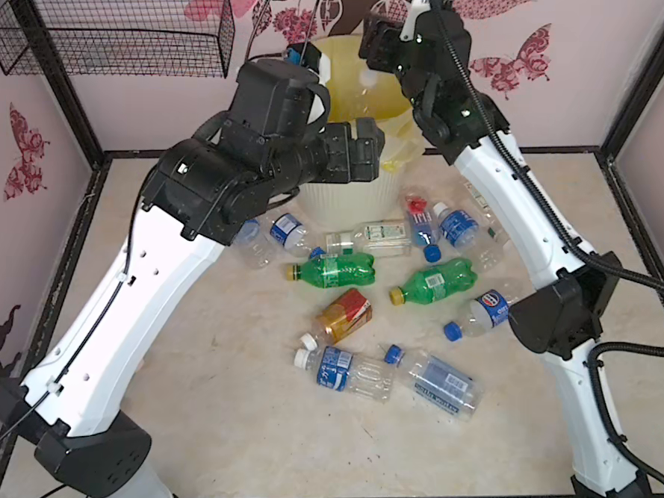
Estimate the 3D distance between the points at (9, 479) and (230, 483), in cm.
32.7
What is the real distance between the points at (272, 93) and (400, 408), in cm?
62.3
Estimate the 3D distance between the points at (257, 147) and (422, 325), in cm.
61.2
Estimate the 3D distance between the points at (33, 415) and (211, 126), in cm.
26.5
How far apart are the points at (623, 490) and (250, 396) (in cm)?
53.8
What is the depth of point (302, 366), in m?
0.878
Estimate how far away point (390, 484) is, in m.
0.800
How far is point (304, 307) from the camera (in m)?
0.990
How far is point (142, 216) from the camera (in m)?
0.432
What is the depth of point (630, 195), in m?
1.218
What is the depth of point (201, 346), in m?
0.940
